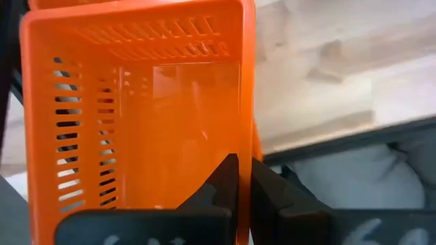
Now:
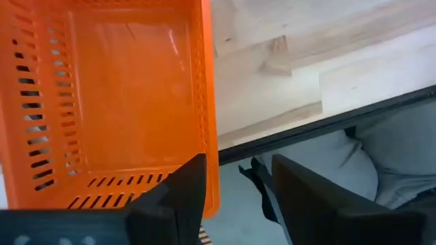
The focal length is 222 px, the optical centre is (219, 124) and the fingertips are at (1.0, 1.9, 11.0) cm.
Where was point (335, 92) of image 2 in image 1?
[388, 102]
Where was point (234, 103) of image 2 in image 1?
[278, 109]
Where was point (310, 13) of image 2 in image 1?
[369, 17]
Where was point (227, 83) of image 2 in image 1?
[273, 88]
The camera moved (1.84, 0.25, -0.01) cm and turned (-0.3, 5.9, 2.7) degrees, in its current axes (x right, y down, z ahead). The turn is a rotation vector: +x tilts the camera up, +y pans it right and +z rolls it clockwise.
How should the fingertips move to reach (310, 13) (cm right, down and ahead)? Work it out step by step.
Same point in image 1: (369, 17)
Lens distortion: small
With the camera's turn undone = (369, 17) rotated by (0.3, -5.9, -2.7) degrees = (333, 16)
Shift in x = 333 - 310 = 23 px
Pixels from centre = 333 - 219 = 114 px
Depth = (focal length * move right - pixels from centre * move ahead) / shift = (222 * 1.84 - 114 * (-0.01)) / 23 = (408.48 - (-1.14)) / 23 = 409.62 / 23 = 17.8 cm
Right of the camera: about 7.3 cm
Down from the camera: about -9.1 cm
Offset = (right, down, depth) - fingertips = (7.3, -9.1, 17.8) - (1.0, 1.9, 11.0) = (6.3, -11.0, 6.8) cm
Between the fingers? no
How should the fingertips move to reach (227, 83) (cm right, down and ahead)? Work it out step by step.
Same point in image 1: (273, 88)
Lens distortion: small
With the camera's turn undone = (273, 88) rotated by (0.3, -5.9, -2.7) degrees = (248, 86)
Shift in x = 248 - 227 = 21 px
Pixels from centre = 248 - 219 = 29 px
Depth = (focal length * move right - pixels from centre * move ahead) / shift = (222 * 1.84 - 29 * (-0.01)) / 21 = (408.48 - (-0.29)) / 21 = 408.77 / 21 = 19.5 cm
Right of the camera = (x - centre x) * depth / focal length = (227 - 219) * 19.5 / 222 = 0.7 cm
Down from the camera = (y - centre y) * depth / focal length = (83 - 124) * 19.5 / 222 = -3.6 cm
Offset = (right, down, depth) - fingertips = (0.7, -3.6, 19.5) - (1.0, 1.9, 11.0) = (-0.3, -5.5, 8.5) cm
Between the fingers? no
